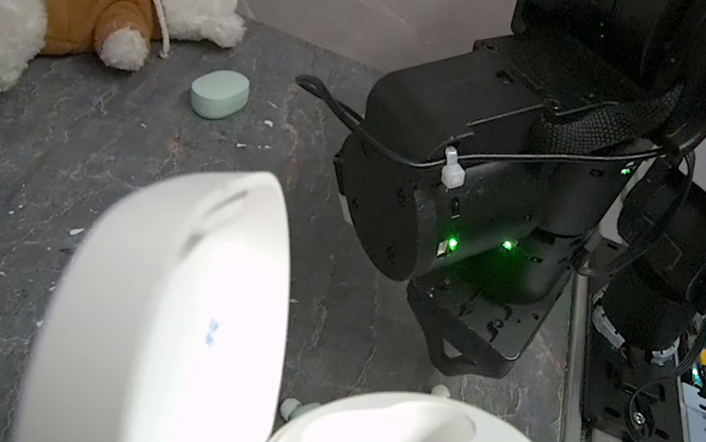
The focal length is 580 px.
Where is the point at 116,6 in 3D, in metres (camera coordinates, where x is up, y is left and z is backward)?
(0.193, 0.222, -0.572)

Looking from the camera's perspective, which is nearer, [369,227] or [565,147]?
[565,147]

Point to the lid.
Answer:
(155, 411)

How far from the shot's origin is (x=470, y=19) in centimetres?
69.4

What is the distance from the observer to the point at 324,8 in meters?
0.76

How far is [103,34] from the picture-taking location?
0.56 m

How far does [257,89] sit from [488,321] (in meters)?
0.42

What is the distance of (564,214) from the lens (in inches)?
9.29

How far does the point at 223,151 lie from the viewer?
540 millimetres

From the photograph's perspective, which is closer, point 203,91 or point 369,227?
point 369,227

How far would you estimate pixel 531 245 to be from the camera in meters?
0.26

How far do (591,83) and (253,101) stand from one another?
1.478 ft

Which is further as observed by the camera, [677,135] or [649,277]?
[649,277]

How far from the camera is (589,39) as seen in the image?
20.5 cm

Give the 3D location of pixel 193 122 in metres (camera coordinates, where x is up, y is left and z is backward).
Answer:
(0.089, 0.146, -0.563)

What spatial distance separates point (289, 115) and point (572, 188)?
41.9cm

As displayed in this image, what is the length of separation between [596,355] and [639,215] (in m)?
0.11

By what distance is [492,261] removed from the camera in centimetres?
28.3
